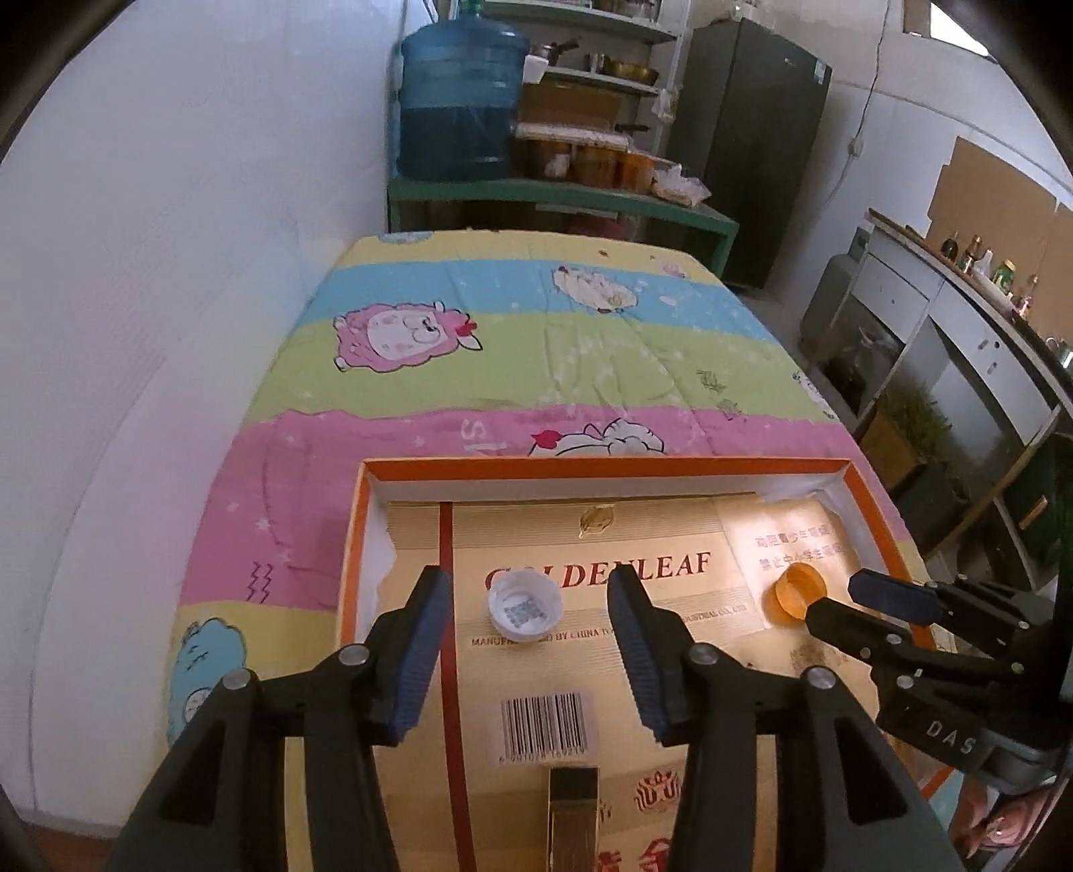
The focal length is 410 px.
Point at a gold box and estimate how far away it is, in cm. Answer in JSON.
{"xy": [573, 811], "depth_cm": 10.3}
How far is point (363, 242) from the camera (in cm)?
45.3
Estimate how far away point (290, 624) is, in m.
0.15
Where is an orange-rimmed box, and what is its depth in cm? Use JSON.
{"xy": [603, 467], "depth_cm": 19.7}
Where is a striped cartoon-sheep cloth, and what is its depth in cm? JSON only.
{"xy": [537, 336], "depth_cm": 31.6}
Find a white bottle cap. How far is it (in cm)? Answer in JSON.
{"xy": [526, 604], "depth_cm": 16.3}
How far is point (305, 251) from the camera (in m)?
0.32
